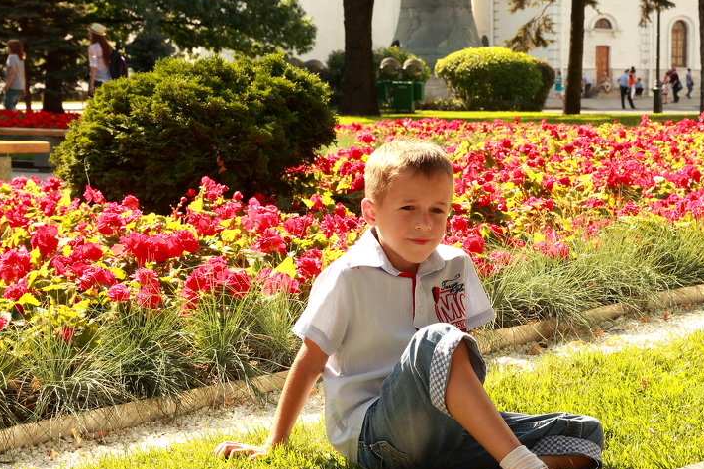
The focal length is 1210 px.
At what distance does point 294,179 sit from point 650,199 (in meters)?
2.76

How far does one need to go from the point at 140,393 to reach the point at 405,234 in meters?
1.70

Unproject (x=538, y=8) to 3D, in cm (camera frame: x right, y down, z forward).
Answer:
(919, -1117, 5896)

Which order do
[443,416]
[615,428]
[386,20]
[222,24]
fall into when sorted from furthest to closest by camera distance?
[386,20] > [222,24] > [615,428] > [443,416]

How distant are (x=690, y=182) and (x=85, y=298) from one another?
547 cm

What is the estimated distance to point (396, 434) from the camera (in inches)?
144

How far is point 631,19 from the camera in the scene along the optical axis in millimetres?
59101

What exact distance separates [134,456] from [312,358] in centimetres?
82

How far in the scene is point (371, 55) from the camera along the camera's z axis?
2601 centimetres

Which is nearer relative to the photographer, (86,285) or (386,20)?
(86,285)

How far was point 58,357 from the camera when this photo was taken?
481 cm

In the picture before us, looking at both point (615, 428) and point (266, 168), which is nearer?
point (615, 428)

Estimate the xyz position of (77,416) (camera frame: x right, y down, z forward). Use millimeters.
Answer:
(-1017, 674, 4558)

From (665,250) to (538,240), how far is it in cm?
82

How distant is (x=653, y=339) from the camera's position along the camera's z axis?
6058 mm

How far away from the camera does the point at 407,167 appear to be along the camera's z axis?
361 centimetres

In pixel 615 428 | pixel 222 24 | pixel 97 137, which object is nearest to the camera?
pixel 615 428

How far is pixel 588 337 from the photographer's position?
244 inches

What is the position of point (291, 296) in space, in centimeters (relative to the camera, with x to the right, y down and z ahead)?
(-28, 29, 571)

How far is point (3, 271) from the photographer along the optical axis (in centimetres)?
550

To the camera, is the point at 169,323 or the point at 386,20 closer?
the point at 169,323

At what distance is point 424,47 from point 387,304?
4156cm

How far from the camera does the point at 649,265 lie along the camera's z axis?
702 centimetres
